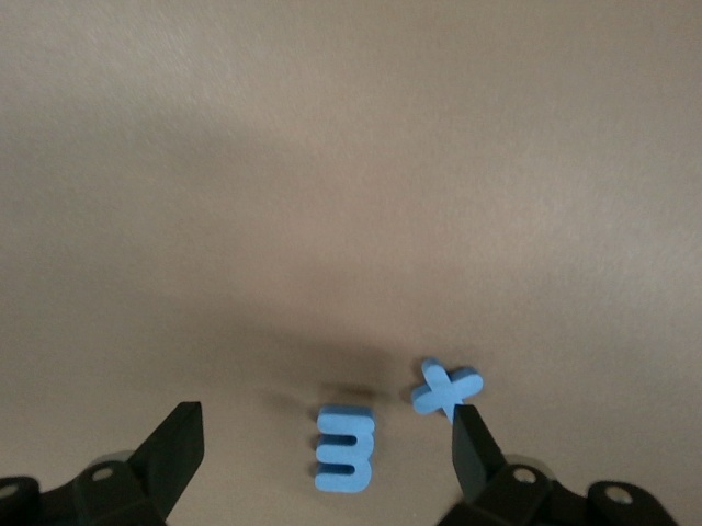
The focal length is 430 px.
### please estimate depth for the surface at (124,210)
Give it in cm. Just the number.
16.7

### What depth would a depth sensor at the camera report for the surface at (485,137) (cm)? Just the number.
16.0

### What is the depth value of the surface at (347,146) (cm)? Just the number.
16.1

### What depth does the camera see the surface at (532,176) at (cm)? Just the number.
16.2

### Judging from the image, how far is the surface at (485,137) from the surface at (347,146) (cm)? Just the number.
5.2

### How far back from the lens is the surface at (104,181) (cm)? Just the number.
16.5

